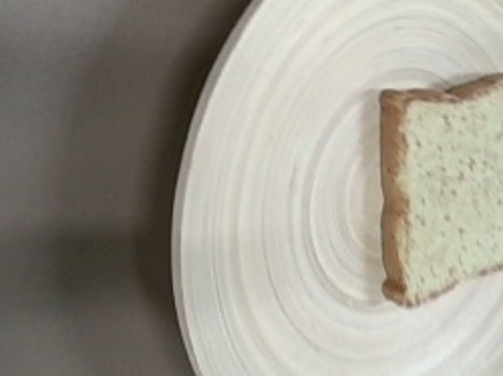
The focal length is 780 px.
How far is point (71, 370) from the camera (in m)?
0.332
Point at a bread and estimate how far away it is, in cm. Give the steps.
Pixel: (483, 159)
Endpoints: (486, 77), (489, 272)
Span in pixels = sqrt((489 - 486)^2 + (272 - 77)^2) = 195 px
True span: about 11.3 cm
Distance from the camera = focal length * true span / span in pixels = 780 * 11.3 / 195 = 45.2 cm
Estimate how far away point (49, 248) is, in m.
0.315
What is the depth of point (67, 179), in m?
0.315
